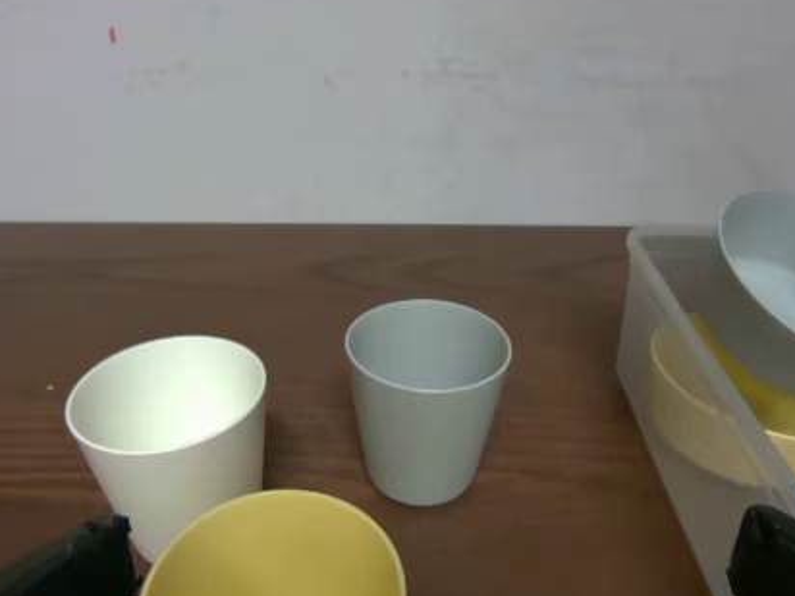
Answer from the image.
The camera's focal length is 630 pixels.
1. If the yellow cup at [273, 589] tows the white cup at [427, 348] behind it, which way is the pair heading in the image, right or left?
left
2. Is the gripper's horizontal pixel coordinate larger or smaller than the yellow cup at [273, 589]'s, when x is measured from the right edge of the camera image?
smaller
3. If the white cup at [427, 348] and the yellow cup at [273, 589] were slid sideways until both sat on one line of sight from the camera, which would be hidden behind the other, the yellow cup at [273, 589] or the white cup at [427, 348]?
the white cup
